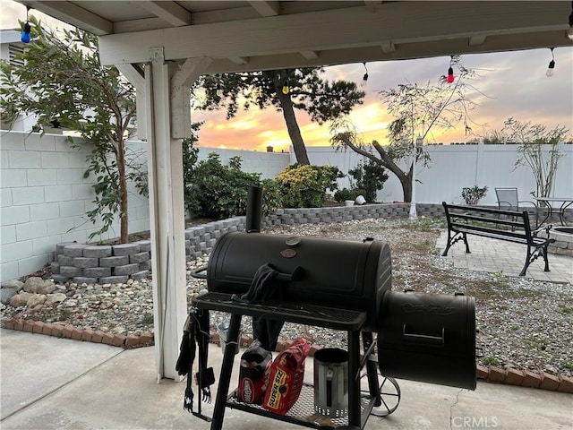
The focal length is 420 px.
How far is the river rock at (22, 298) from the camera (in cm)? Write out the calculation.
Endpoints: (9, 300), (31, 295)
Real size ≈ 19.7 cm
Size in the image = √((31 − 9)² + (300 − 295)²) = 23 px
Distance from the camera = focal length × real size / size in the image = 420 × 19.7 / 23 = 359.7 cm
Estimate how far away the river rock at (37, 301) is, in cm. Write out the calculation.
Endpoints: (26, 304), (47, 297)
Real size ≈ 19.2 cm
Size in the image = √((47 − 26)² + (304 − 297)²) = 22 px
Distance from the camera = focal length × real size / size in the image = 420 × 19.2 / 22 = 366.5 cm
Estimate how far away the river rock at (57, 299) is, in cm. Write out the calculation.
Endpoints: (45, 301), (66, 297)
Real size ≈ 18.9 cm
Size in the image = √((66 − 45)² + (301 − 297)²) = 21 px
Distance from the camera = focal length × real size / size in the image = 420 × 18.9 / 21 = 378.0 cm
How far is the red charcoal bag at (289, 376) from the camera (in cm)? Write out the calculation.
Endpoints: (299, 338), (282, 415)
Real size ≈ 35.8 cm
Size in the image = √((299 − 282)² + (415 − 338)²) = 79 px
Distance from the camera = focal length × real size / size in the image = 420 × 35.8 / 79 = 190.3 cm
